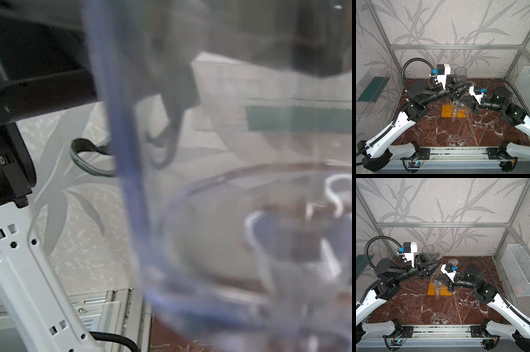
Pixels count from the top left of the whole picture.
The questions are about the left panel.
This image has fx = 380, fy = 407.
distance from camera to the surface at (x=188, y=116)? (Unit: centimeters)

It's roughly 8.1 cm from the lens.

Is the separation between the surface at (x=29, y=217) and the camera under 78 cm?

Yes

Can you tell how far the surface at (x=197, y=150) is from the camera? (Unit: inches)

Roughly 3.2 in from the viewpoint.

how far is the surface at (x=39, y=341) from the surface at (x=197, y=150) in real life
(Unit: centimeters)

approx 41.2 cm

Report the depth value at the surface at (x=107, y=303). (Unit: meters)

Close to 0.796 m.

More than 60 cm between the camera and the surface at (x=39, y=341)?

No

